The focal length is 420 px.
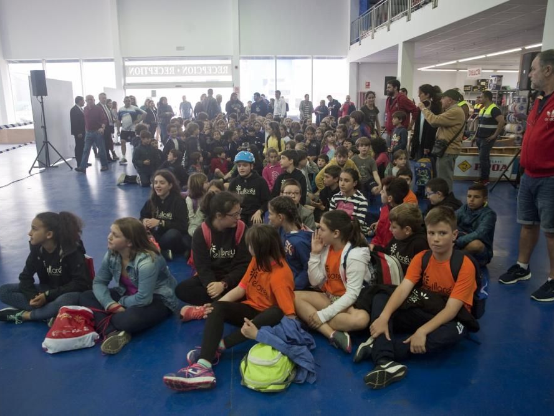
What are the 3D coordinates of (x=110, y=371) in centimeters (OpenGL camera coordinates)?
(-100, -98, -251)

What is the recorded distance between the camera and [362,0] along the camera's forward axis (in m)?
17.7

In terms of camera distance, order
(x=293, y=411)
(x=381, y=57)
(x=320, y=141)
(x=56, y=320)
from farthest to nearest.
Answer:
(x=381, y=57)
(x=320, y=141)
(x=56, y=320)
(x=293, y=411)

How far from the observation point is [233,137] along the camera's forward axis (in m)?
8.39

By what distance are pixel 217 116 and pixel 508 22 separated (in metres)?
7.00

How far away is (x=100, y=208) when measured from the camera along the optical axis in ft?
20.8

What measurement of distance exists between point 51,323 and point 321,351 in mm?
1900

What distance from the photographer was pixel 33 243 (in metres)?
2.97

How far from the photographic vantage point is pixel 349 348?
2637 millimetres

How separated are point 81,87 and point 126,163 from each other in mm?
9426

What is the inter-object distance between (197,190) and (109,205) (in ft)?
8.76

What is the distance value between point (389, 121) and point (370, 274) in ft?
18.5

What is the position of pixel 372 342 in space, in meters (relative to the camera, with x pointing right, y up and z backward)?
(0.58, -0.82, -2.57)

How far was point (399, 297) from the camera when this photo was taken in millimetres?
2626

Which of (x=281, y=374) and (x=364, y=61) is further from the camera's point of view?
(x=364, y=61)

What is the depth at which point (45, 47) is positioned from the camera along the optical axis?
1750cm

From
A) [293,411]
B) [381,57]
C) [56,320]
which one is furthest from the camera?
[381,57]

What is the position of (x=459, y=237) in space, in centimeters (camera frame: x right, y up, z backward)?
(170, -27, -391)

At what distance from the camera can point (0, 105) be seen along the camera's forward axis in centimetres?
1803

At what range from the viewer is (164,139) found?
11.8 metres

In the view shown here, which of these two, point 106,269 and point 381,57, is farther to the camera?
point 381,57

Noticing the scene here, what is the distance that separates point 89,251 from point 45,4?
17.2 m
